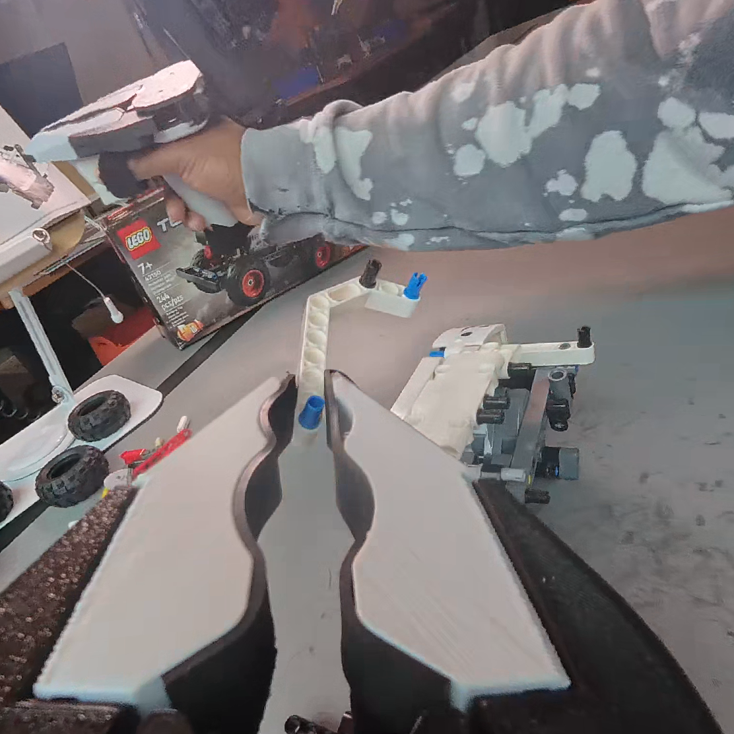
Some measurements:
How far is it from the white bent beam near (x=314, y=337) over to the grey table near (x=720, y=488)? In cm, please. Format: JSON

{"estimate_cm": 19.1}

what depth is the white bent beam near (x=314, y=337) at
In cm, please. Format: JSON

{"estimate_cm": 15.8}

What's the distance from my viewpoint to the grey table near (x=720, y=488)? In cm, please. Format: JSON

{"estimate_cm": 23.3}

